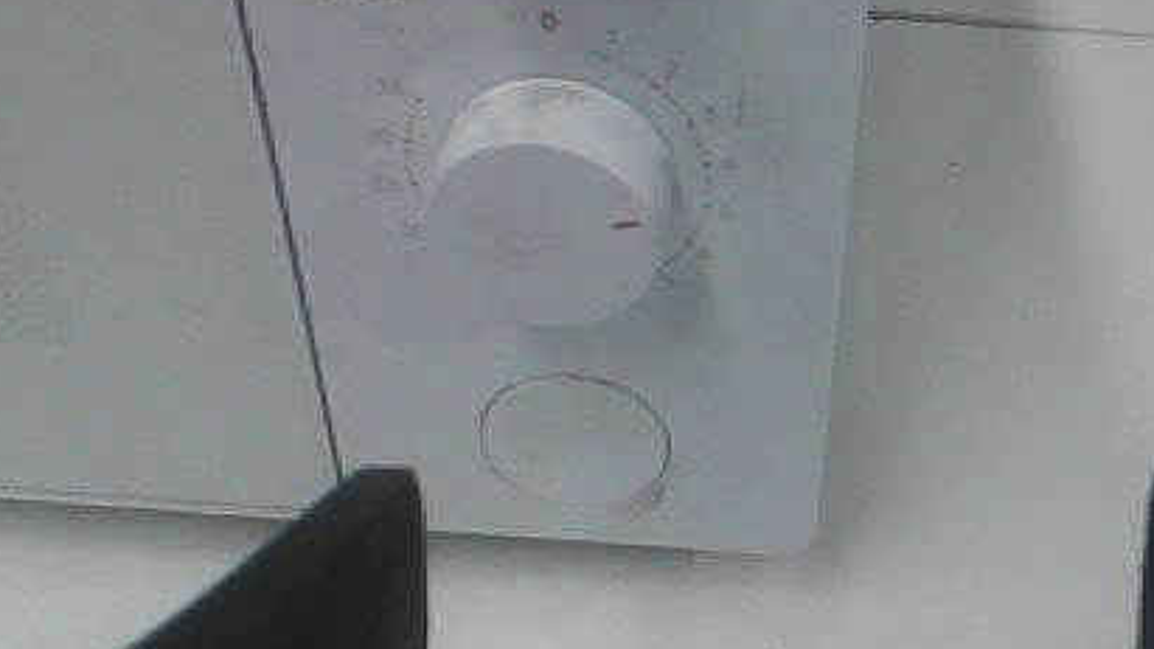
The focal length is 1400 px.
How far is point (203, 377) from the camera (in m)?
0.255
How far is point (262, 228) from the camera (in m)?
0.234
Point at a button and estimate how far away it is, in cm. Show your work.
Pixel: (577, 442)
Edge pixels: (481, 441), (669, 441)
Apparent size = 669 − 481 = 188 px
Actual size ≈ 3.5 cm
Depth = focal length × actual size / apparent size = 1400 × 3.5 / 188 = 26.1 cm
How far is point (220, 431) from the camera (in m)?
0.263
